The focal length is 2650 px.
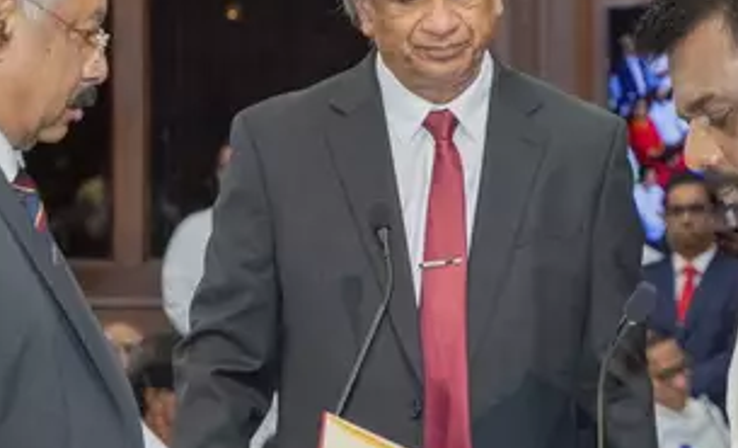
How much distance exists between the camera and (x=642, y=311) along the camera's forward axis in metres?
2.50

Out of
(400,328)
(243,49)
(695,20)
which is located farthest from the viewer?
(243,49)

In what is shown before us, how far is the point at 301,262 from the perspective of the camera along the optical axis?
3.05 metres

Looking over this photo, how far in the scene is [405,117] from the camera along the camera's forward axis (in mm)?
3101

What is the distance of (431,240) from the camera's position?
10.0 feet

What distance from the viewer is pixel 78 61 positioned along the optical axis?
2478mm

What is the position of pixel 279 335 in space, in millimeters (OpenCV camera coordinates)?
(-104, 129, 3074)

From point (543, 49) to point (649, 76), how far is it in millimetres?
577

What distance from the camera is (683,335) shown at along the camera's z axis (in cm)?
710

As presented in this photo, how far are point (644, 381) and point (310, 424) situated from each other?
0.39m

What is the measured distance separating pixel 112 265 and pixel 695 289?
8.38 ft

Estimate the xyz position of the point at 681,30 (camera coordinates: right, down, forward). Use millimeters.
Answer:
(268, -166, 2279)

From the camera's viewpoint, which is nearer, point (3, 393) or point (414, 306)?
point (3, 393)

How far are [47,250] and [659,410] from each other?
421cm

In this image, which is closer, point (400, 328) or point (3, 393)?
point (3, 393)

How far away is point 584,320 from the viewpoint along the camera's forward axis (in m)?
3.05

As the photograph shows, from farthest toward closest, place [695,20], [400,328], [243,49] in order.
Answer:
1. [243,49]
2. [400,328]
3. [695,20]

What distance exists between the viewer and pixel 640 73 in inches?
334

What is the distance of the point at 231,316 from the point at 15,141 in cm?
62

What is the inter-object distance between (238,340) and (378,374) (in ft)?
0.56

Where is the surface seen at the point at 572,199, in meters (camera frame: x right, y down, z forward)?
(0.24, -0.03, 3.07)

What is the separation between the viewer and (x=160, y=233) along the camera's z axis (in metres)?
9.13
